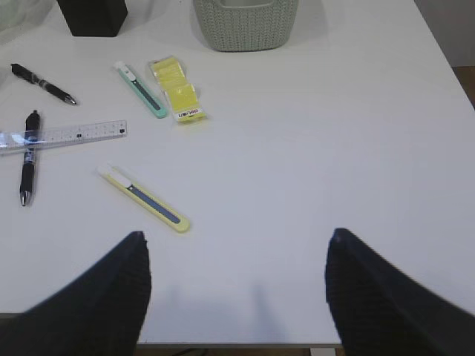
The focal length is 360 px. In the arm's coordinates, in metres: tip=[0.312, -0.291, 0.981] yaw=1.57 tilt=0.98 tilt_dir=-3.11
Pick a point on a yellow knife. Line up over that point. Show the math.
Yellow knife: pixel (145, 199)
Where the gripper would land: (245, 329)
Error right in the picture ≈ -0.101 m
Error up in the picture ≈ 0.127 m
Picture right, in the arm's axes = (cos(yaw), sin(yaw)) = (cos(1.57), sin(1.57)) = (0.001, 1.000)
Picture up, in the arm's axes = (-sin(yaw), cos(yaw)) = (-1.000, 0.001)
Move = error right * picture right + error up * picture up = -0.101 * (0.001, 1.000) + 0.127 * (-1.000, 0.001) = (-0.127, -0.101) m
Target = tip + move = (0.312, -0.291) + (-0.127, -0.101) = (0.185, -0.392) m
Length of the move = sqrt((-0.127)^2 + (-0.101)^2) = 0.162 m
Lined up to begin with (within 0.02 m)? 0.162 >= 0.02, so no
